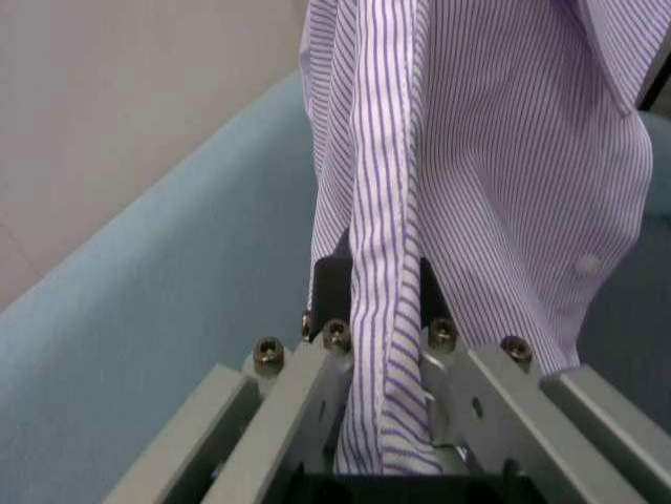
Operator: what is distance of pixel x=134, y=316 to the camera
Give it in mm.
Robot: About 428 mm.
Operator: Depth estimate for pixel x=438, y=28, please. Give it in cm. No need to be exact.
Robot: About 15 cm.
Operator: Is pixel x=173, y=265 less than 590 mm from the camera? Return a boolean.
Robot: True
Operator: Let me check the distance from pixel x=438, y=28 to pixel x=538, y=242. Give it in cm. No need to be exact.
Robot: About 10 cm.
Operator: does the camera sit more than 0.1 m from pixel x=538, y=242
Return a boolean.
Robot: True
